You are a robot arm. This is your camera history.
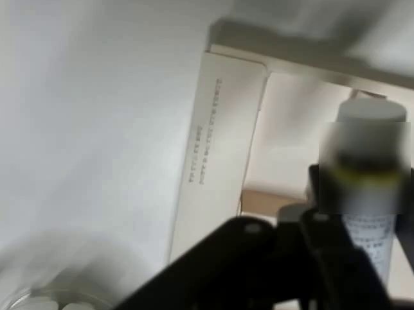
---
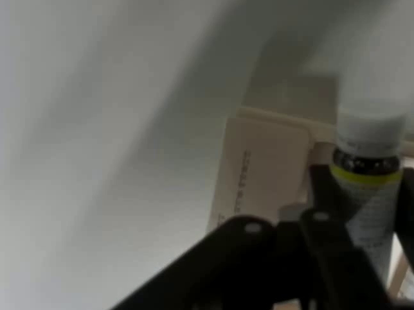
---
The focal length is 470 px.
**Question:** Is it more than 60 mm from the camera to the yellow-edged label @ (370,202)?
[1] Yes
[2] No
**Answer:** 1

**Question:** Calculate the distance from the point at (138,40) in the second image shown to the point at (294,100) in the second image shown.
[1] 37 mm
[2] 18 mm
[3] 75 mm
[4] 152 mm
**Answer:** 3

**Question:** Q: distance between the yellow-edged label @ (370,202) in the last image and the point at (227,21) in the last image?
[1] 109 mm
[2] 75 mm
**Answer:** 1

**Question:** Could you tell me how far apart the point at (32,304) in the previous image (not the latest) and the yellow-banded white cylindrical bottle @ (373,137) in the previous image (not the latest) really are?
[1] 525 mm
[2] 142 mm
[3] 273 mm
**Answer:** 3

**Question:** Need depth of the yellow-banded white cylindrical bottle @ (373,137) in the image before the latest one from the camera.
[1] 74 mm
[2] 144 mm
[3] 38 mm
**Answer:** 2

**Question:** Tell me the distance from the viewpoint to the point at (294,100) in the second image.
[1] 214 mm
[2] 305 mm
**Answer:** 1

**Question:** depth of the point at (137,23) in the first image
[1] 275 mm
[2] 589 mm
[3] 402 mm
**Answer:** 1

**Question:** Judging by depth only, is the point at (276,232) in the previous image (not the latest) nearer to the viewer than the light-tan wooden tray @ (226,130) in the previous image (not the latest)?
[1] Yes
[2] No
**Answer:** 1

